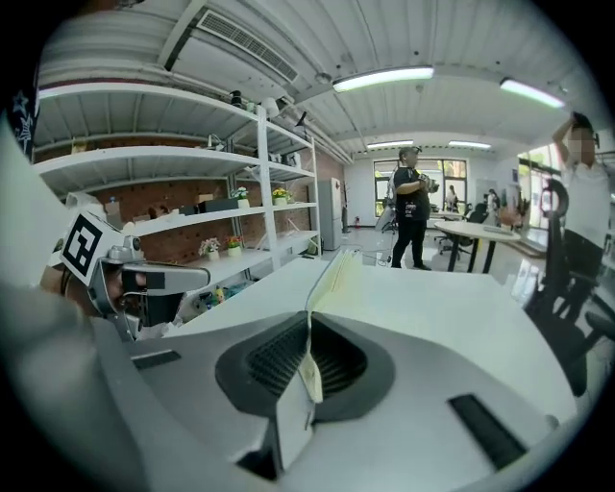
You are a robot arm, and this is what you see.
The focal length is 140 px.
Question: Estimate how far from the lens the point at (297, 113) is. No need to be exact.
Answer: About 1.9 m.

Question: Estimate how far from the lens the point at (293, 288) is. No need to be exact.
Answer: About 0.4 m.

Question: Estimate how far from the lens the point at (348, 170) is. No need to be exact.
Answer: About 4.9 m.

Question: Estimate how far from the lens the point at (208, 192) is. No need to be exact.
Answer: About 1.3 m.

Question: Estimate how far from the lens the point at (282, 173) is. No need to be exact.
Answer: About 1.7 m.

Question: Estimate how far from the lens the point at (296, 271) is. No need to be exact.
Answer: About 0.5 m.

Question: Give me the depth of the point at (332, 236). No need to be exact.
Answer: About 2.9 m.

